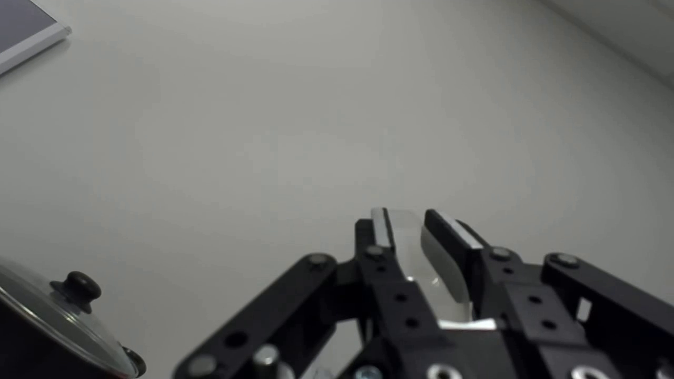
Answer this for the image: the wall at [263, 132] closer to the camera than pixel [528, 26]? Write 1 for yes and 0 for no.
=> 1
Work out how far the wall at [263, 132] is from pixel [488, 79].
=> 70.3 centimeters.
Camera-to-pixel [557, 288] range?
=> 11.3 centimeters.
